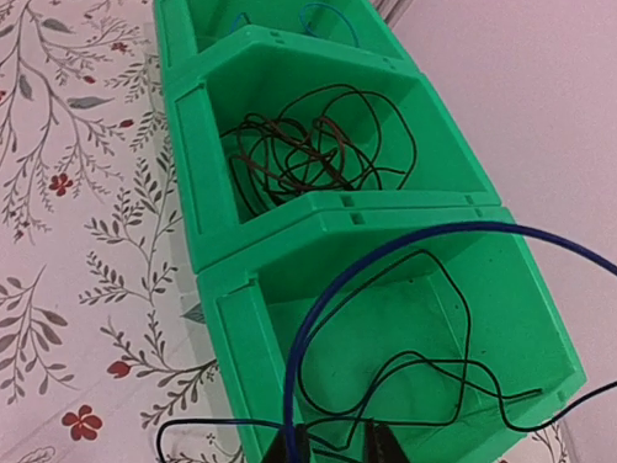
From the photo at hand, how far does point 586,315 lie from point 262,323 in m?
0.287

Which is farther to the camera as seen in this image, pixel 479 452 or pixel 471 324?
pixel 471 324

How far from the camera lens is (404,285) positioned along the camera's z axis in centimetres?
27.6

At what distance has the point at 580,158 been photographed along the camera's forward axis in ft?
1.004

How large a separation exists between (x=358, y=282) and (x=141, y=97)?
19.1 cm

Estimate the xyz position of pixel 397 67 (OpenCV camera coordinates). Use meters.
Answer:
(0.062, -0.116, 0.276)

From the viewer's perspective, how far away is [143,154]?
0.798 ft

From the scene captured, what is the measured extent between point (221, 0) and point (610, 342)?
428 millimetres

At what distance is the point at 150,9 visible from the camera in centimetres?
32.3

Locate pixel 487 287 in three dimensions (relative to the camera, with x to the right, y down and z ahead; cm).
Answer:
(11.2, 3.6, 24.6)

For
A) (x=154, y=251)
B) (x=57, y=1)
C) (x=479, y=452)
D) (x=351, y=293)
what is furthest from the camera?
(x=57, y=1)

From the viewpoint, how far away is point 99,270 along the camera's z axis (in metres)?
0.194

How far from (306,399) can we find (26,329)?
0.141 meters

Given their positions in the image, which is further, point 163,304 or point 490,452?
point 163,304

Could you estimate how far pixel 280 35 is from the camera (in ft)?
0.761

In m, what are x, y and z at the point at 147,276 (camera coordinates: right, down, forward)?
(-0.083, 0.023, 0.205)

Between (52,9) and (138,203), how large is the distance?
212 millimetres

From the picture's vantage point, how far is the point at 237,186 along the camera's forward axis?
0.257 meters

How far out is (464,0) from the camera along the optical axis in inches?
16.12

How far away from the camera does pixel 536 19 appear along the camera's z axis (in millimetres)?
333

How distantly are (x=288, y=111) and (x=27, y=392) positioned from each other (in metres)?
0.226

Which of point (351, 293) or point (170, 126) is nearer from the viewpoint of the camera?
point (170, 126)

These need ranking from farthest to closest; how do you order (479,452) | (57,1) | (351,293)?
(57,1)
(351,293)
(479,452)
